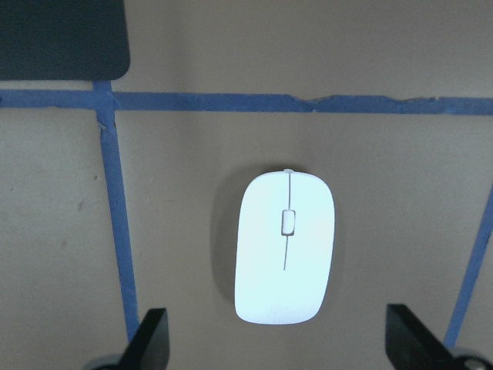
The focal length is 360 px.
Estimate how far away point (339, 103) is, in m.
0.200
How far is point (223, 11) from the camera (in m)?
0.180
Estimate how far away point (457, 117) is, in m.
0.205
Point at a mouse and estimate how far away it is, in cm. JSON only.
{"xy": [286, 223], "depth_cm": 20.7}
